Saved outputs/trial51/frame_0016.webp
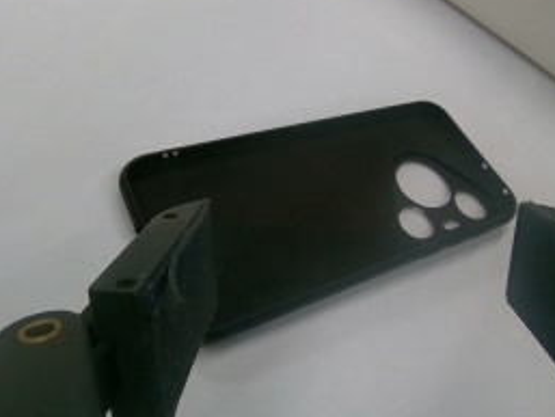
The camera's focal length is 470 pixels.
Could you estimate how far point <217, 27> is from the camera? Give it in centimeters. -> ~25.4cm
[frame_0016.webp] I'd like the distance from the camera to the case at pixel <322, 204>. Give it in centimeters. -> ~20.0cm
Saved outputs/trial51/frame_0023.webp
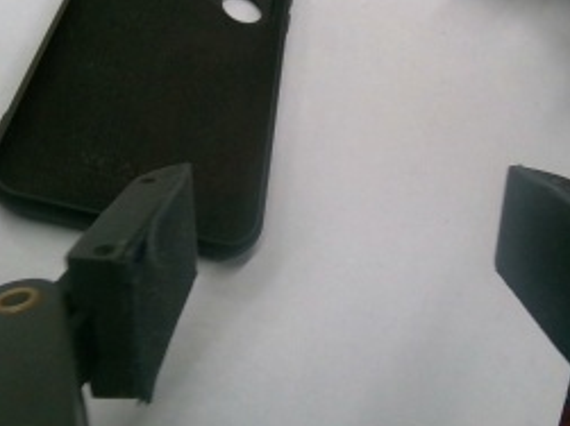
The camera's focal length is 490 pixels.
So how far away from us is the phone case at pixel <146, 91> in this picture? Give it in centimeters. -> ~16.7cm
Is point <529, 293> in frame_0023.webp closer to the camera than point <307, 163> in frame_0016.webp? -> Yes
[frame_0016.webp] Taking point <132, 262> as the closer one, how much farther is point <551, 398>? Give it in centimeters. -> ~9.6cm
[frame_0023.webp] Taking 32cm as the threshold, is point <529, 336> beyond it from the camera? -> No
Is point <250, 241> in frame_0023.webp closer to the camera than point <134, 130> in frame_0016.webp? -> Yes
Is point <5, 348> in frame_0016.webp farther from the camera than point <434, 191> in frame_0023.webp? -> No
